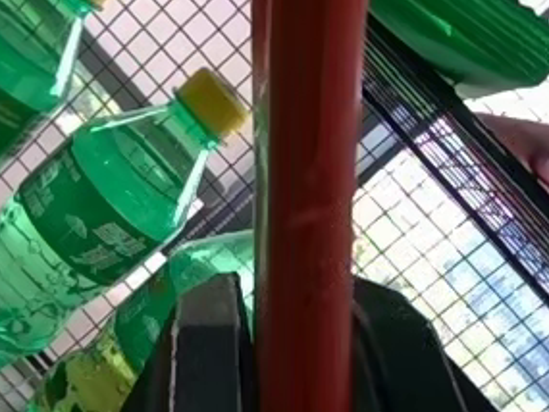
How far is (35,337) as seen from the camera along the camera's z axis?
0.29m

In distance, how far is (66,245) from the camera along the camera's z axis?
0.28m

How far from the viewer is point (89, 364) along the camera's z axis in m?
0.30

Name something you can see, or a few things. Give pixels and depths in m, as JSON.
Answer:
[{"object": "red bottle opener", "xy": [313, 153], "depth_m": 0.060}]

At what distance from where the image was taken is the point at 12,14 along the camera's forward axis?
27.7 cm

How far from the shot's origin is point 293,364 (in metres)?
0.06

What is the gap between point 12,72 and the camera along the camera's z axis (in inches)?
10.78

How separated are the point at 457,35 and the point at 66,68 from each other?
194 mm

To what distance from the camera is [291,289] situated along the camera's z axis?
0.06 m

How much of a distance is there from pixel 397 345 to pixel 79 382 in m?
0.25

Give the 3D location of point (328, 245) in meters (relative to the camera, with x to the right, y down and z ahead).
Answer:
(0.004, 0.003, 0.060)

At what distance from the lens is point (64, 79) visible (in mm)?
294

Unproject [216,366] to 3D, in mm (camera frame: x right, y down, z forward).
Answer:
(-6, 15, 72)

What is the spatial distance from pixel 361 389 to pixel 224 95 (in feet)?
0.81
